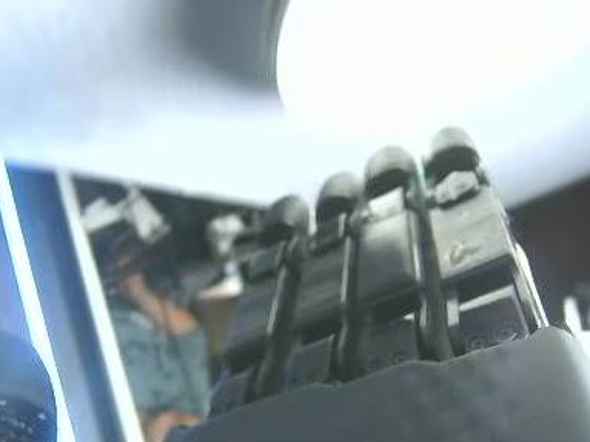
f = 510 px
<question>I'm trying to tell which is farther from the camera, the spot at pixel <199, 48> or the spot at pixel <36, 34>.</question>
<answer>The spot at pixel <199, 48> lies farther out.</answer>
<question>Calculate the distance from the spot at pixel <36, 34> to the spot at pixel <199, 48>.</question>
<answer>I'd say 67 mm.</answer>
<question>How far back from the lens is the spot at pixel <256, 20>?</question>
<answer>It's about 237 mm away.</answer>
